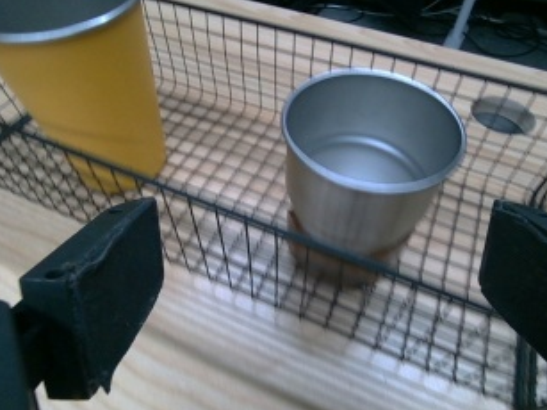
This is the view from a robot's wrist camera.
<question>Check which of the steel cup near column 373, row 161 and the spot at pixel column 478, row 97 is farther from the camera.</question>
<answer>the spot at pixel column 478, row 97</answer>
<question>Which is further into the scene, the yellow cup near column 72, row 77 or the spot at pixel column 230, row 268?</question>
<answer>the spot at pixel column 230, row 268</answer>
<question>Is the gap between the camera and the spot at pixel column 387, row 289 smaller than 85 mm?</question>
<answer>no</answer>
<question>What's the camera's distance to the spot at pixel column 387, row 98, in millimeters?</question>
<answer>194 mm</answer>
<question>Give the depth of the spot at pixel column 348, row 400 relative to the camera. In millimeters, please.</question>
<answer>176 mm</answer>
<question>Work out how far the yellow cup near column 72, row 77 is from the steel cup near column 373, row 161. In millimeters, please.</question>
<answer>151 mm</answer>
<question>Taking depth into account, what's the distance between the spot at pixel column 348, row 400 and the spot at pixel column 387, row 98, in millimeters?</question>
<answer>147 mm</answer>
